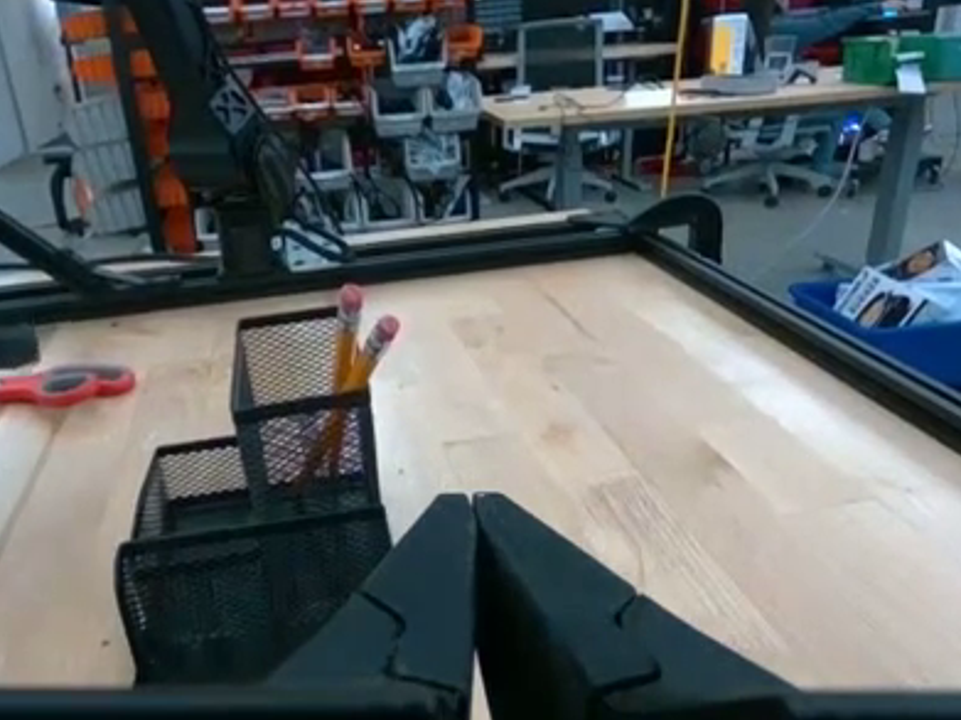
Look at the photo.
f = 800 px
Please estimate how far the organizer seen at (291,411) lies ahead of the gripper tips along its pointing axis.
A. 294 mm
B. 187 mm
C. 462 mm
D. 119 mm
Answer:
B
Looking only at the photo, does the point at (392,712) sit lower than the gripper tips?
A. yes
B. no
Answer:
A
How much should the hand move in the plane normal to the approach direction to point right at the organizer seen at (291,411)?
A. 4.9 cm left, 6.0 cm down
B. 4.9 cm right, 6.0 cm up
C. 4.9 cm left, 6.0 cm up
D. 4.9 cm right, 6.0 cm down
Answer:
A
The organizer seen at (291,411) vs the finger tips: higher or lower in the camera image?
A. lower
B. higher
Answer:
B
